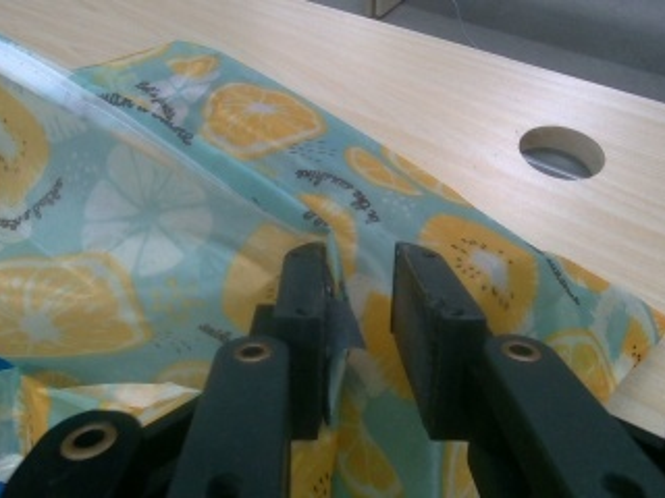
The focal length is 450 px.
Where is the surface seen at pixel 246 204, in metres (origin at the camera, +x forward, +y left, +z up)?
(0.114, 0.022, 0.011)

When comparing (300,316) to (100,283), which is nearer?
(300,316)

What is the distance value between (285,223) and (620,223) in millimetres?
217

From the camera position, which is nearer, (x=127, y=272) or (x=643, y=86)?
(x=127, y=272)

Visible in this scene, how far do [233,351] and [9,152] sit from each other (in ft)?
0.390

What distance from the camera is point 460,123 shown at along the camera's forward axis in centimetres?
30.7

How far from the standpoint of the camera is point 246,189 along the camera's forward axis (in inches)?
4.48

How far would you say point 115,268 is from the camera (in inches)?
4.82

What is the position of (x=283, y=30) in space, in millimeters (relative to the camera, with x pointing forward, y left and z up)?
(391, 43, 191)

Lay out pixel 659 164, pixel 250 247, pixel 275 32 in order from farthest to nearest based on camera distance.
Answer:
pixel 275 32, pixel 659 164, pixel 250 247

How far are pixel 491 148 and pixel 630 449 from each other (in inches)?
10.34

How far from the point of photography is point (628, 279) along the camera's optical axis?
0.748 ft

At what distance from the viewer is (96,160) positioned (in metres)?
0.125

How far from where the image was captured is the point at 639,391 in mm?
194

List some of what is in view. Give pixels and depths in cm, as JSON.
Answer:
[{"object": "bag", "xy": [115, 208], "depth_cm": 12.5}]

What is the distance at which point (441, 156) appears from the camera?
0.287m

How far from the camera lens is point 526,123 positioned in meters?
0.304
